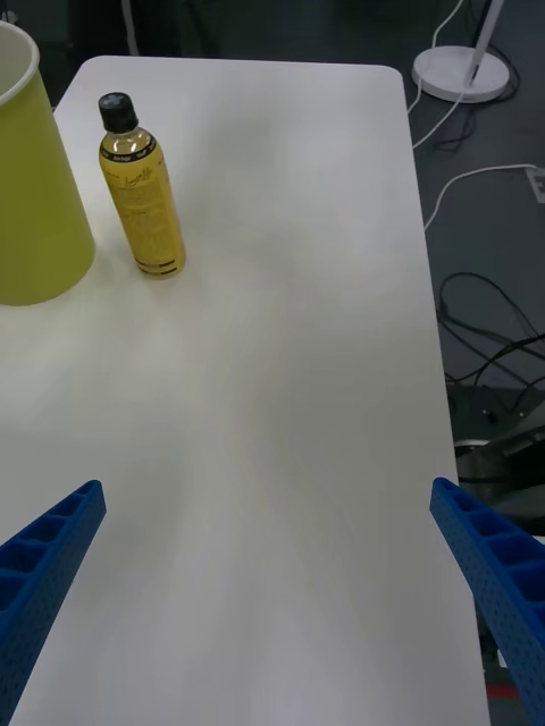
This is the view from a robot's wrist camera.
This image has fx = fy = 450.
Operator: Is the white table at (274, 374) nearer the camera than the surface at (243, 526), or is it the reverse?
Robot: The surface at (243, 526)
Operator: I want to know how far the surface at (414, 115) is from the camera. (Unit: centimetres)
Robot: 213 cm
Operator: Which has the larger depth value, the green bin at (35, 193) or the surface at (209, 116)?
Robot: The surface at (209, 116)
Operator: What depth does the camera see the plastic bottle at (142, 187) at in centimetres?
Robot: 44 cm
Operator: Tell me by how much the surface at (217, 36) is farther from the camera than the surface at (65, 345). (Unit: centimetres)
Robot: 191 cm
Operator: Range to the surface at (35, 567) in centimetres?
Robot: 12 cm
